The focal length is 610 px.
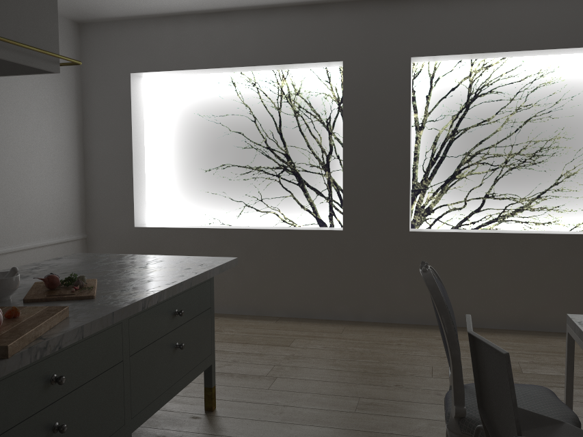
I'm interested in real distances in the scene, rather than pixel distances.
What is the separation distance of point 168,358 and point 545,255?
2977 mm

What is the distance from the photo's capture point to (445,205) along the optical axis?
15.8ft

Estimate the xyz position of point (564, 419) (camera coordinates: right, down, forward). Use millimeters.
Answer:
(821, 606, 1852)

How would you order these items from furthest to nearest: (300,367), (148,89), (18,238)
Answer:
1. (148,89)
2. (18,238)
3. (300,367)

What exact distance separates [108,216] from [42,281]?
2.92m

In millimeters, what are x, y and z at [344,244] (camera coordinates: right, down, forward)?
(397, 199, 4604)

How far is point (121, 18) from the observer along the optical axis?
15.9 ft

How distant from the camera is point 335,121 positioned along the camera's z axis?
4.95 metres

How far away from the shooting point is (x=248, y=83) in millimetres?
5100

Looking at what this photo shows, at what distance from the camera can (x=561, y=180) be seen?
460 cm

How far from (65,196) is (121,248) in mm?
617

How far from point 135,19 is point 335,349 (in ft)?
10.0

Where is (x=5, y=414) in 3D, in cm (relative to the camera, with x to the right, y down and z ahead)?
(-70, 48, 145)

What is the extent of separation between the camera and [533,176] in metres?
4.65

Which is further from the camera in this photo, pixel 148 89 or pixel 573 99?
pixel 148 89

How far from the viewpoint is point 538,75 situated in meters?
4.58

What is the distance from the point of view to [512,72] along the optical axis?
463cm

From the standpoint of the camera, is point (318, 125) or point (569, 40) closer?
point (569, 40)

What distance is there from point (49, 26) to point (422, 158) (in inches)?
132

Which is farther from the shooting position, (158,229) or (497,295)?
(158,229)

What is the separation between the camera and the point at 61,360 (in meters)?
1.68

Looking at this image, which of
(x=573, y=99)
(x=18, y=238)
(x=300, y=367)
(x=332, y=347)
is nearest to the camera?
(x=300, y=367)

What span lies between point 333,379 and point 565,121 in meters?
2.72
